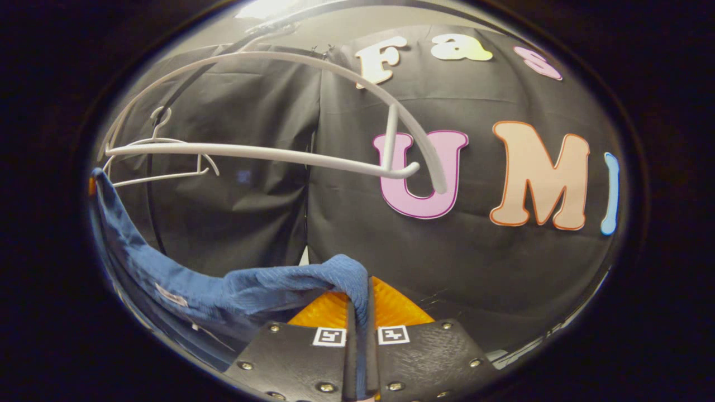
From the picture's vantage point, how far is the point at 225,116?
0.47 meters

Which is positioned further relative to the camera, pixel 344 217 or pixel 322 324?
pixel 344 217

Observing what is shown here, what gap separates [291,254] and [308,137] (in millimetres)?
649

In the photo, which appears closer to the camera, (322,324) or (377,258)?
(322,324)

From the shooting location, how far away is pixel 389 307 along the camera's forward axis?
89 millimetres

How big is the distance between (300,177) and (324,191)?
5.66 inches

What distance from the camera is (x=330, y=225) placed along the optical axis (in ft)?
2.64

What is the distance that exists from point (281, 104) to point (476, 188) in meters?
0.87

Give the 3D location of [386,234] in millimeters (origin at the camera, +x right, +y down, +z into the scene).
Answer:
(99, 115, 620)

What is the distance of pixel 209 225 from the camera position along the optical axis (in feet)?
1.64

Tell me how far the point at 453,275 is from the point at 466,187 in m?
0.31

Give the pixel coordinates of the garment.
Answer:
(167, 281)

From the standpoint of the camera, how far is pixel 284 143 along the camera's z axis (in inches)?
27.09

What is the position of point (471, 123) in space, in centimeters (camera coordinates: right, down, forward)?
(30.5, -25.5, 36.3)

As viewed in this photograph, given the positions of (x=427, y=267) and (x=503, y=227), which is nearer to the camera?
(x=503, y=227)

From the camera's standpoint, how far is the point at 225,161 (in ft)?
1.75

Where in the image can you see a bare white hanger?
[279, 153]

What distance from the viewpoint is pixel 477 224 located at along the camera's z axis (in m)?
0.41

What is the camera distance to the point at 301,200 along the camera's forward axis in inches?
32.82
